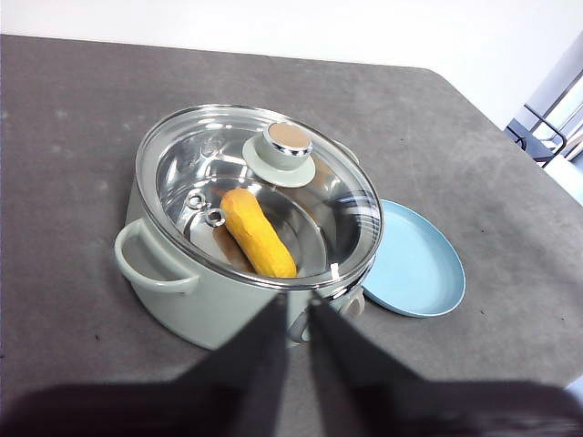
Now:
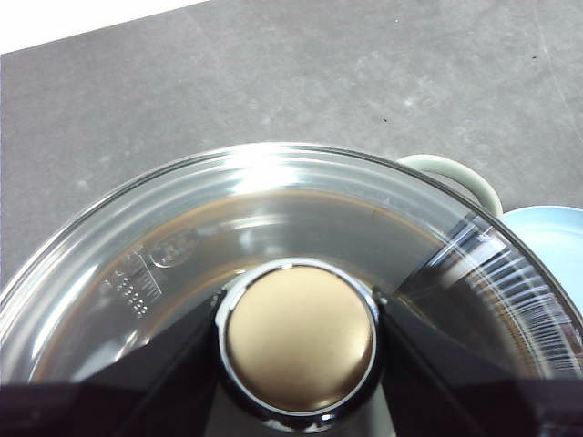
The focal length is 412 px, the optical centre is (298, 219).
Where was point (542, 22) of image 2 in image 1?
[411, 123]
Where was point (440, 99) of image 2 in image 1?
[345, 144]
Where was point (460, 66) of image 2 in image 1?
[359, 131]
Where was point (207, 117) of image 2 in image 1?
hidden
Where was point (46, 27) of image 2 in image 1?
[107, 32]
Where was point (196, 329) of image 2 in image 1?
on the gripper
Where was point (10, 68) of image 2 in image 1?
[76, 48]
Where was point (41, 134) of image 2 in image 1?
[99, 92]
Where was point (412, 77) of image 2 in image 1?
[331, 129]
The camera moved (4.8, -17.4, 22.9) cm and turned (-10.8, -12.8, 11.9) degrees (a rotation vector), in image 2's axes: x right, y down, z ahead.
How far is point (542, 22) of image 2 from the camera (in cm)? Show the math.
In image 1: (411, 123)
Lens distortion: small
With the camera's turn undone = (411, 123) rotated by (10.8, 12.8, -11.9) degrees = (495, -13)
Disparity in x = 495 - 542 = -47 px
Pixels from centre = 495 - 298 = 197 px
Depth = (focal length · move right - pixels from centre · move ahead) / disparity = (412 · 4.8 - 197 · 22.9) / (-47) = (1977.6 - 4511.3) / (-47) = -2533.7 / (-47) = 53.9 cm
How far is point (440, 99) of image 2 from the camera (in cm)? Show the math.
In image 1: (345, 144)
Lens distortion: small
With the camera's turn undone = (345, 144) rotated by (10.8, 12.8, -11.9) degrees = (420, 35)
Disparity in y = 35 - 99 = -64 px
Pixels from centre = 35 - 219 = -184 px
Depth = (focal length · move down - pixels from centre · move ahead) / disparity = (412 · (-17.4) - (-184) · 22.9) / (-64) = (-7168.8 - (-4213.6)) / (-64) = -2955.2 / (-64) = 46.2 cm
